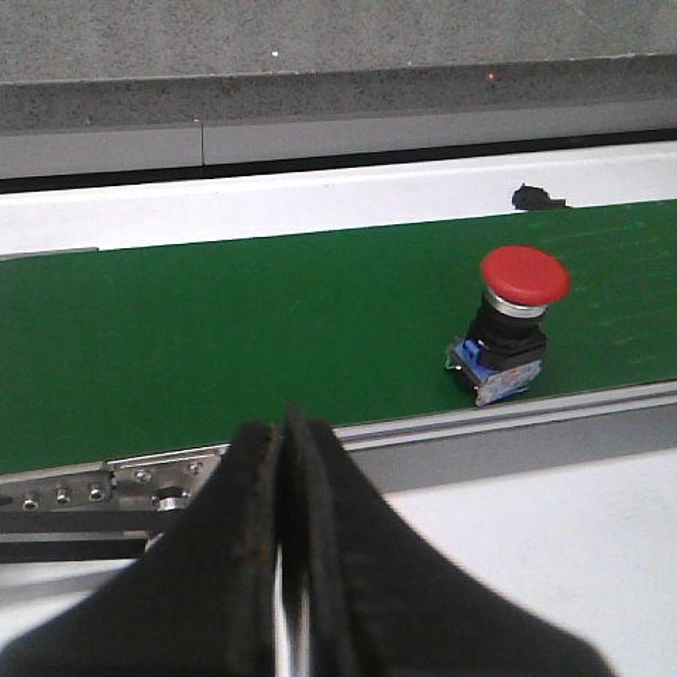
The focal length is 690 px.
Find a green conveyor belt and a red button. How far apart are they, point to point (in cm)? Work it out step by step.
Green conveyor belt: at (92, 356), depth ≈ 36.2 cm
Red button: at (525, 275), depth ≈ 31.7 cm
Difference across the image ≈ 21.4 cm
Depth difference = 36.2 − 31.7 = 4.5 cm
Distance = √(difference across the image² + depth difference²) = √(21.4² + 4.5²) = 21.9 cm
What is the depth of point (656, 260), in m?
0.44
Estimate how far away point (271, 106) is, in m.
0.56
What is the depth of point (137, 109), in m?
0.54
